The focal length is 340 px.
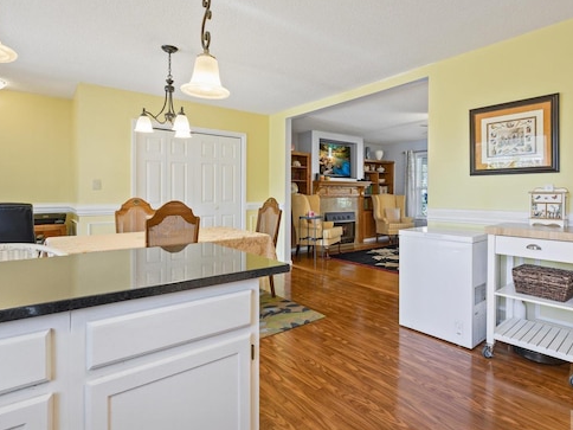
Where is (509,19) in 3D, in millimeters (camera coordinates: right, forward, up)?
(1607, 2221, 1404)

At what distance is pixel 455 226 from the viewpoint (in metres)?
3.01

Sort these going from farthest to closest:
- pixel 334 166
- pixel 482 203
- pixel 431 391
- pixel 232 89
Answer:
pixel 334 166 → pixel 232 89 → pixel 482 203 → pixel 431 391

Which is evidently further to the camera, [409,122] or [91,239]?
[409,122]

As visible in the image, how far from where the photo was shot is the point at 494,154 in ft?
8.75

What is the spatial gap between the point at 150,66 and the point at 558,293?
393 centimetres

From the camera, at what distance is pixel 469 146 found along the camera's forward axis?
112 inches

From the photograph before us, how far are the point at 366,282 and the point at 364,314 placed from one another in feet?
3.68

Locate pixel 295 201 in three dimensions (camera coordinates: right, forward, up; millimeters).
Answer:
(196, 6283, 257)

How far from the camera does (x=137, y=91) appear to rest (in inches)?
173

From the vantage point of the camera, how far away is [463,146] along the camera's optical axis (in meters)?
2.88

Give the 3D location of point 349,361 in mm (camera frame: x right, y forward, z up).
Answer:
(437, 2302, -978)

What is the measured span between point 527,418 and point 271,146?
4677mm

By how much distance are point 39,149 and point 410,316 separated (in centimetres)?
507

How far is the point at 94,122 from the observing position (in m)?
4.18

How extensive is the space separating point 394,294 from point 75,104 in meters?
4.56

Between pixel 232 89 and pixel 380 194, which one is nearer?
pixel 232 89

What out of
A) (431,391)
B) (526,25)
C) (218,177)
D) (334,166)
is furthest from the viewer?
(334,166)

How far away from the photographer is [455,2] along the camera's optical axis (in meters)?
2.06

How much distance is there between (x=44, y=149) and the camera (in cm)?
482

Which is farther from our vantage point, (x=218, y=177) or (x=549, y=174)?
(x=218, y=177)

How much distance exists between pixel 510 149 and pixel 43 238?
4728 millimetres

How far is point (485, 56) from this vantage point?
2.67 metres
